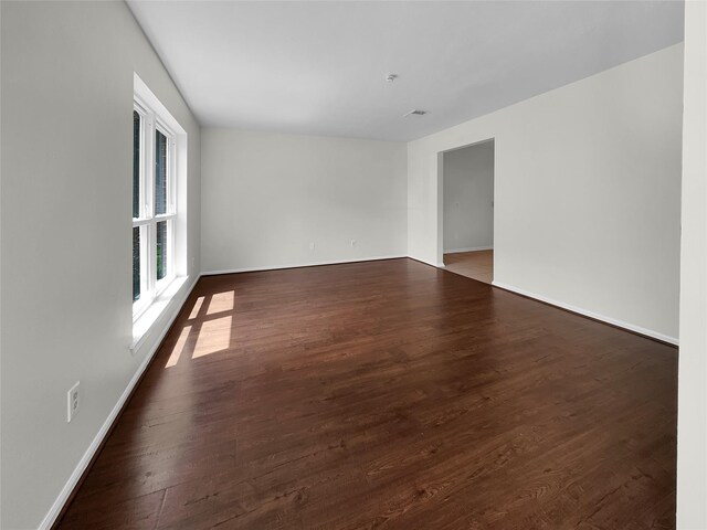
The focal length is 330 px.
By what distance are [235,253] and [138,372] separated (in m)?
3.89

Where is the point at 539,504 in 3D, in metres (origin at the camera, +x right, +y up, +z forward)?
(0.74, -0.95, 1.30)

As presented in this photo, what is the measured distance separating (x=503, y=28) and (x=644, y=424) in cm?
279

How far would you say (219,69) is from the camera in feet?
10.5

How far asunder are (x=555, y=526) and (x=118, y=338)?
2276 mm

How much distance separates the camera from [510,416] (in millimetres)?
1849

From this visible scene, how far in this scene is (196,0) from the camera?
2172 mm

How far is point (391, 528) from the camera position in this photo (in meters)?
1.21

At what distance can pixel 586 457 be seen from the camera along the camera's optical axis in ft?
5.07

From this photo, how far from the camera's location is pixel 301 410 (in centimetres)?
194

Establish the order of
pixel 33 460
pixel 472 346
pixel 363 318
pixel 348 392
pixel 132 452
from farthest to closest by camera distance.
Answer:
1. pixel 363 318
2. pixel 472 346
3. pixel 348 392
4. pixel 132 452
5. pixel 33 460

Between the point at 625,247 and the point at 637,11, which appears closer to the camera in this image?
the point at 637,11

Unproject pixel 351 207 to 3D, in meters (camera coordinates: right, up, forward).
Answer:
(-0.03, 1.19, 6.76)

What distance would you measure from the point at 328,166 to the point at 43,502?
237 inches

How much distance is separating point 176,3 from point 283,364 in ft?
8.56

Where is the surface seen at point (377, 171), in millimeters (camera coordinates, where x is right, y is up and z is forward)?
(498, 1956, 6887)

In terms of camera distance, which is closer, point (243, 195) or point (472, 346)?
point (472, 346)

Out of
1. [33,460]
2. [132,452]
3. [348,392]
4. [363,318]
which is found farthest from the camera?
[363,318]

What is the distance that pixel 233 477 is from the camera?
4.72 ft

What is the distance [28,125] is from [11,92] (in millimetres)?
111

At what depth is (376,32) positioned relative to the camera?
8.34 ft

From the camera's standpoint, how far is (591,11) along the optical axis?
90.3 inches

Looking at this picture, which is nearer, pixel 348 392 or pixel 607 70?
pixel 348 392
